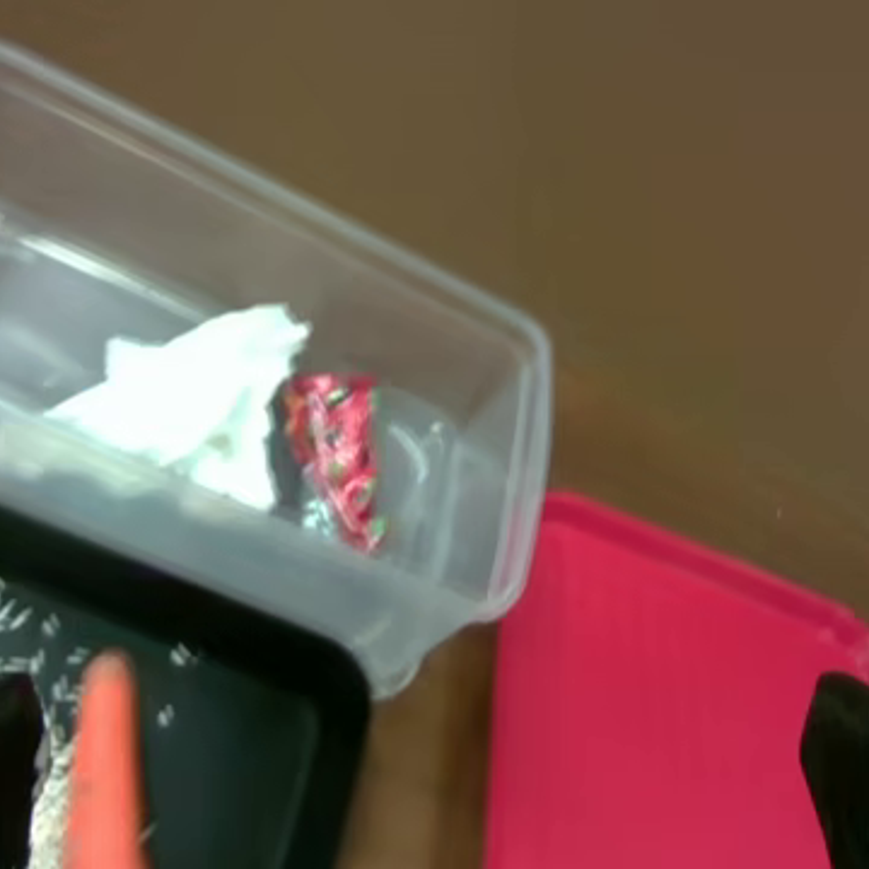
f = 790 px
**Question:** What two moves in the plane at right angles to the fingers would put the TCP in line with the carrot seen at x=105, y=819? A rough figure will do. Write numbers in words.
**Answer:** left: four inches, then down: six inches

